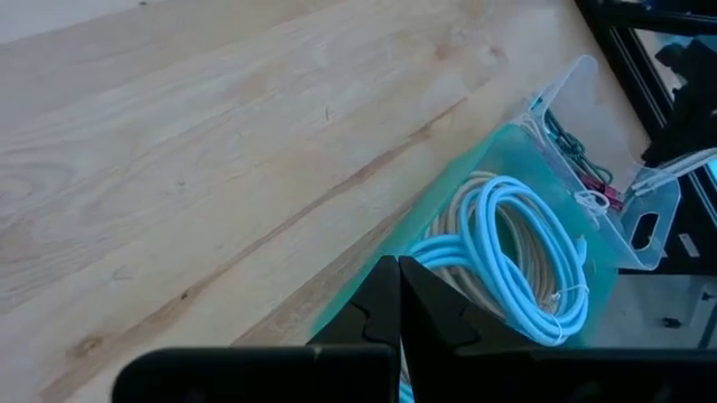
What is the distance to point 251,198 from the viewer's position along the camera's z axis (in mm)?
271

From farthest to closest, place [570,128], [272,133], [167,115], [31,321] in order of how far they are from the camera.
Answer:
[570,128] → [272,133] → [167,115] → [31,321]

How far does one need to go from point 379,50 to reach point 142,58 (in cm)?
20.3

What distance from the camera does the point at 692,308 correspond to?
2128mm

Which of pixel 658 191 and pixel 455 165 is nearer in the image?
pixel 455 165

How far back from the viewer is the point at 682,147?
1.276ft

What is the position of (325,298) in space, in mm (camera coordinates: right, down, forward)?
(-28, 72, 282)

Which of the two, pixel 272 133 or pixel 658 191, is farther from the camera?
pixel 658 191

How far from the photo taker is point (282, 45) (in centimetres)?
30.6

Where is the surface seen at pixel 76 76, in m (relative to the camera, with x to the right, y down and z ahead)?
(-0.187, -0.084, 0.235)

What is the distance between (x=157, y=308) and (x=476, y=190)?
0.767 ft

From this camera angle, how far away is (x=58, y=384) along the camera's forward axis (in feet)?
0.668

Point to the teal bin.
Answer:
(448, 183)

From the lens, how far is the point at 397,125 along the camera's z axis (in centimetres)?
34.4

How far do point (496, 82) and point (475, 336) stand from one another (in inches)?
16.48

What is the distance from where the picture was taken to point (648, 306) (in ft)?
6.373

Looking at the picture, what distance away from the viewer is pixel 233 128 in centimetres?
27.5

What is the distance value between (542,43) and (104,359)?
1.848ft
